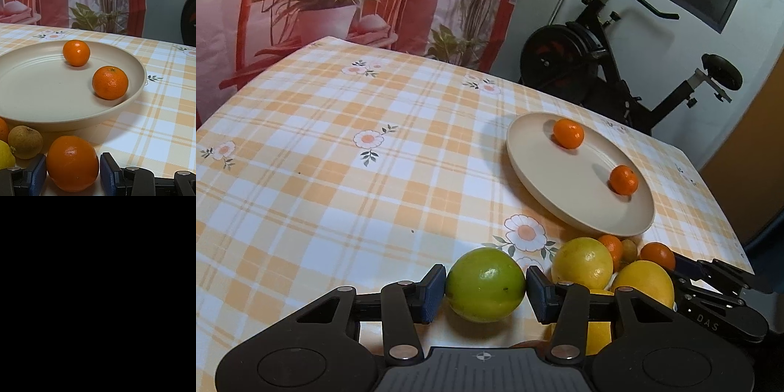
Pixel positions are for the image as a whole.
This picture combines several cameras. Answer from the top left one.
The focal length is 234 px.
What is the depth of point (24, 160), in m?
0.183
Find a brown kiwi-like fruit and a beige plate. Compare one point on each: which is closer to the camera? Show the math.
Brown kiwi-like fruit: pixel (25, 143), depth ≈ 17.4 cm
Beige plate: pixel (9, 101), depth ≈ 25.4 cm
Comparison: 17.4 < 25.4
Closer: brown kiwi-like fruit
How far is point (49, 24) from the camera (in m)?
0.831
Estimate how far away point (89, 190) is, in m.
0.159
